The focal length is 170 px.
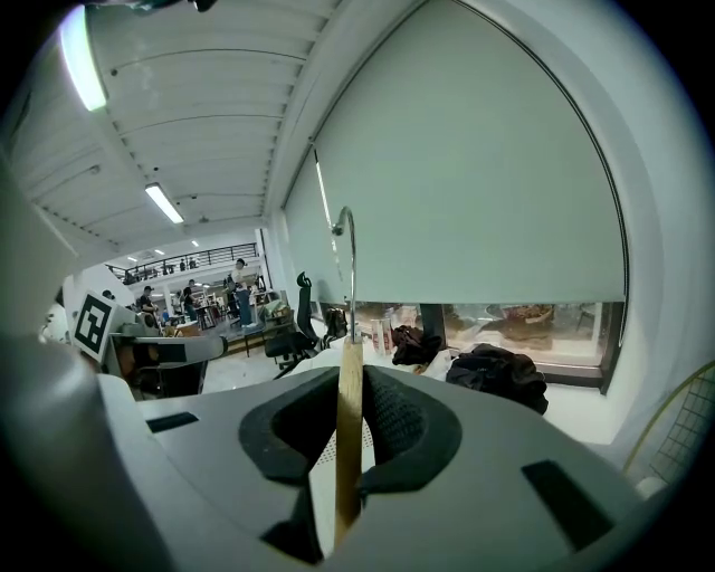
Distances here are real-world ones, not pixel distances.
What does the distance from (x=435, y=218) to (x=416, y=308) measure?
0.822 meters

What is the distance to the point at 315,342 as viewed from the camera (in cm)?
185.8

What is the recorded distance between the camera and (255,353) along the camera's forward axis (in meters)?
2.620

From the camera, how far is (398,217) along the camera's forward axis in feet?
2.959

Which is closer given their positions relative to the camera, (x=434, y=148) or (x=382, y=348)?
(x=434, y=148)

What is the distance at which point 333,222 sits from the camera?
4.935ft

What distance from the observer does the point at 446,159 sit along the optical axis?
1.951ft

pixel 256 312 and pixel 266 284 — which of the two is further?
pixel 266 284

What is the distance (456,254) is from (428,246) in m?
0.149

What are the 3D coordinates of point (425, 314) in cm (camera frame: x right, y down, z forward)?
(41.2, 19.0, 94.0)

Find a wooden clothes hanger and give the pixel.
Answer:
(348, 446)

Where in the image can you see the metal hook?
(353,270)

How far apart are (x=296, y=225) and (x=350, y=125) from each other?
1.685 m

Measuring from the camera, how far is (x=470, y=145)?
49.2cm

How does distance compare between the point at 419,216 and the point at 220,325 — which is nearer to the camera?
the point at 419,216

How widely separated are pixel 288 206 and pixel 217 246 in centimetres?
443.5

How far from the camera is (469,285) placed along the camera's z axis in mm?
655

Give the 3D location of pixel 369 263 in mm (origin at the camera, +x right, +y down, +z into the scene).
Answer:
(103, -137, 1202)

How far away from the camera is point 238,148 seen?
5.116 feet
